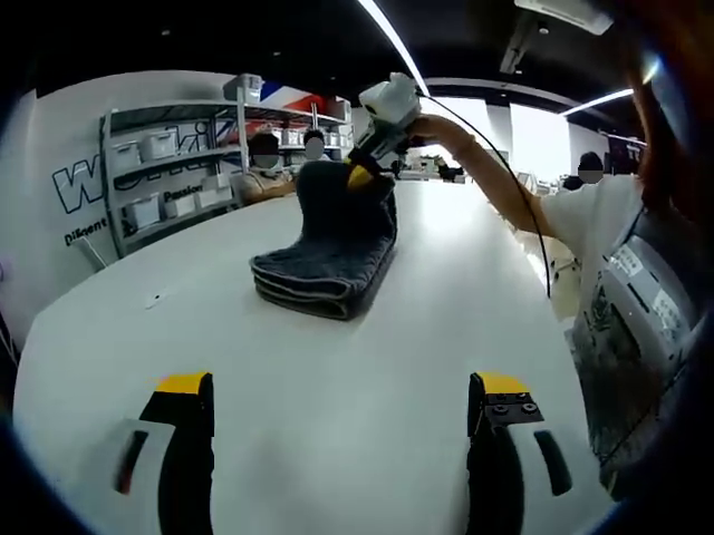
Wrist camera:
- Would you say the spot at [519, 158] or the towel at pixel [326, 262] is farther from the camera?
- The spot at [519, 158], I'd say.
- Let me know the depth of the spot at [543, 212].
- Its depth is about 31.8 cm.
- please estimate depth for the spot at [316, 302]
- 26.5 cm or so.
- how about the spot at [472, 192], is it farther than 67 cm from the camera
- Yes
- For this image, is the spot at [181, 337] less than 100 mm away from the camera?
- No
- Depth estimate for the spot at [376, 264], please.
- About 31.4 cm from the camera.
